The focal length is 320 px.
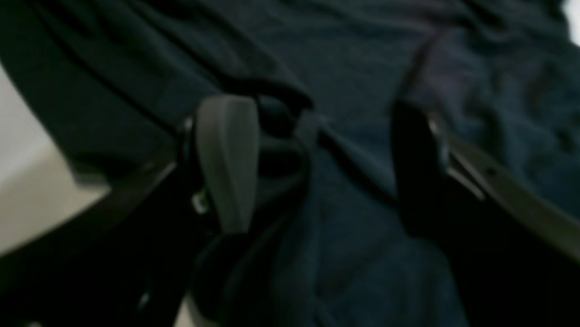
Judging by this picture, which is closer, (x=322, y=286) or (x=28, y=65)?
(x=322, y=286)

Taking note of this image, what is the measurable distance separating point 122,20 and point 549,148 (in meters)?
0.305

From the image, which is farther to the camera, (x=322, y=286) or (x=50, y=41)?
(x=50, y=41)

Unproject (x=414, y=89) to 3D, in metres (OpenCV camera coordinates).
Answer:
(0.084, -0.050, 0.207)

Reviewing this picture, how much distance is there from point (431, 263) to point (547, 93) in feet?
0.465

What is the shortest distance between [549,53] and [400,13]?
4.35 inches

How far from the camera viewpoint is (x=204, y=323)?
166mm

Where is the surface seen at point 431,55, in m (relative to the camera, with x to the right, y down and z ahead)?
(0.101, -0.077, 0.216)

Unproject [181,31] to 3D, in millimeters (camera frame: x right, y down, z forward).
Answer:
(-79, -98, 241)

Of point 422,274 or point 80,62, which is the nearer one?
point 422,274

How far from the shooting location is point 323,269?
0.567 ft

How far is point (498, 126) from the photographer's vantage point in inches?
7.26

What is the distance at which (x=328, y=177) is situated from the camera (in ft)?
0.631

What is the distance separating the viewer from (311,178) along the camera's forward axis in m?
0.189

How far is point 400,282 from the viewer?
0.167 metres

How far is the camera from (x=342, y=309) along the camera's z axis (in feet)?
0.539

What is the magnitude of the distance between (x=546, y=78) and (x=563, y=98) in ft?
0.059

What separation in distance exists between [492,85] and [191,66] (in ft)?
0.682

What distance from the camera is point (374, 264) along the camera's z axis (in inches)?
6.70

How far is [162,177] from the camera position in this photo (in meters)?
0.080

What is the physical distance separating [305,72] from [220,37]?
6.9 cm
